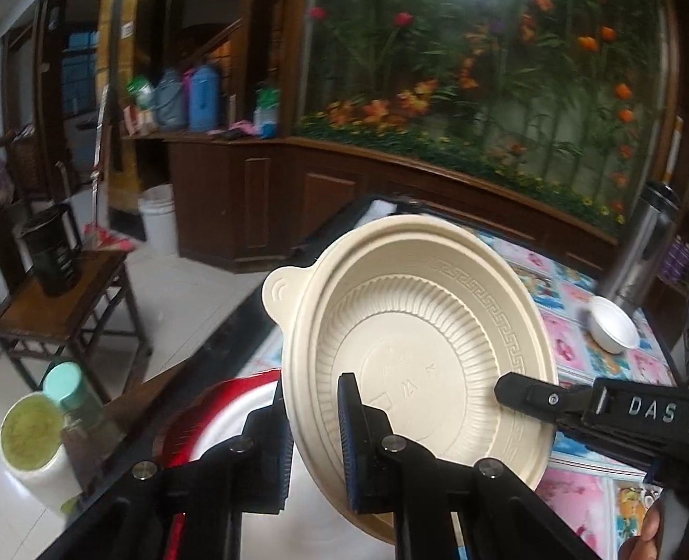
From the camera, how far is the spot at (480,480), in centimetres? 6.4 cm
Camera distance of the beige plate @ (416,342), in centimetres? 16.7 cm
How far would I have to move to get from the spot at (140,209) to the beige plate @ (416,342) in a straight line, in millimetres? 1911 mm
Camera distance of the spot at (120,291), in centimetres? 86.7 cm
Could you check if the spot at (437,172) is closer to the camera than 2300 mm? Yes
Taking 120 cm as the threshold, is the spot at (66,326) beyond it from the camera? No
